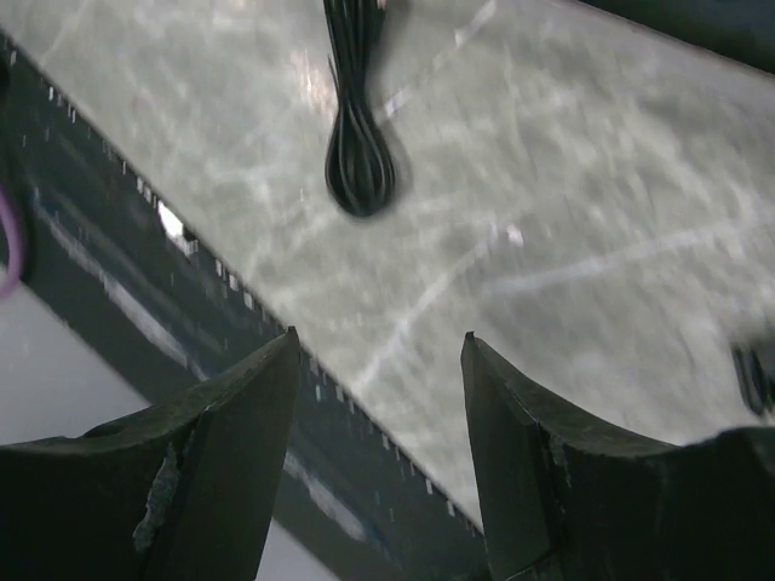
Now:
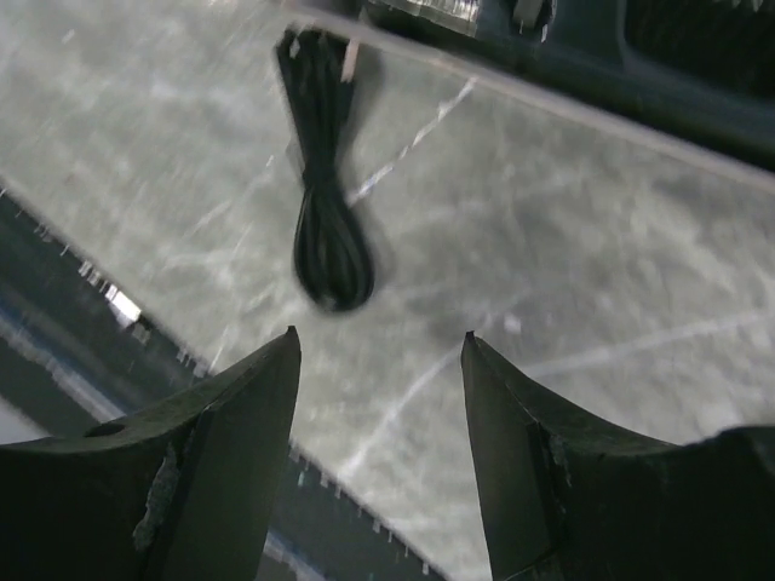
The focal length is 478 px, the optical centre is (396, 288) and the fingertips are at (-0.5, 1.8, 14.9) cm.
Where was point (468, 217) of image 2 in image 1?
[478, 134]
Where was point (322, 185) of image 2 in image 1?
[354, 107]
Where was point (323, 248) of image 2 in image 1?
[352, 164]
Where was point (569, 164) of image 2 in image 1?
[566, 84]
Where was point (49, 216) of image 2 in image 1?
[110, 135]
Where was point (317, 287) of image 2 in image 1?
[345, 199]
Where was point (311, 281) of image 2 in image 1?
[339, 194]
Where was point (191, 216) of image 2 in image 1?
[238, 135]
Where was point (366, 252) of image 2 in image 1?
[388, 167]
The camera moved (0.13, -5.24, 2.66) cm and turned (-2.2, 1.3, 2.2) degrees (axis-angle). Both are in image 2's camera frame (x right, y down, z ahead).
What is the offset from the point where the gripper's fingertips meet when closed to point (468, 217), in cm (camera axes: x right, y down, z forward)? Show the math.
Match in image 1: (478, 134)
Lens distortion: small
With the camera's turn undone = (478, 134) rotated by (2.2, -1.3, -2.2) degrees = (462, 111)
Shift in y = 111 - 217 = -106 px
Pixels from centre = 111 - 288 = -177 px
Depth = (focal length · move down - pixels from centre · move ahead) / shift = (478 · (-5.24) - (-177) · 2.66) / (-106) = (-2504.72 - (-470.82)) / (-106) = -2033.9 / (-106) = 19.2 cm
Right of the camera = (x - centre x) · depth / focal length = (468 - 396) · 19.2 / 478 = 2.9 cm
Down from the camera = (y - centre y) · depth / focal length = (217 - 288) · 19.2 / 478 = -2.9 cm
Offset = (right, down, depth) - fingertips = (2.9, -2.9, 19.2) - (-0.5, 1.8, 14.9) = (3.4, -4.7, 4.3) cm
Would closing now pinch that exact spot? no
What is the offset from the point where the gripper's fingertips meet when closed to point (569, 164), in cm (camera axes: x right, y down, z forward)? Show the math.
Match in image 1: (566, 84)
Lens distortion: small
With the camera's turn undone = (566, 84) rotated by (2.2, -1.3, -2.2) degrees = (548, 57)
Shift in y = 57 - 164 = -107 px
Pixels from centre = 57 - 288 = -231 px
Depth = (focal length · move down - pixels from centre · move ahead) / shift = (478 · (-5.24) - (-231) · 2.66) / (-107) = (-2504.72 - (-614.46)) / (-107) = -1890.26 / (-107) = 17.7 cm
Right of the camera = (x - centre x) · depth / focal length = (569 - 396) · 17.7 / 478 = 6.4 cm
Down from the camera = (y - centre y) · depth / focal length = (164 - 288) · 17.7 / 478 = -4.6 cm
Offset = (right, down, depth) - fingertips = (6.4, -4.6, 17.7) - (-0.5, 1.8, 14.9) = (6.9, -6.4, 2.8) cm
Would closing now pinch that exact spot? no
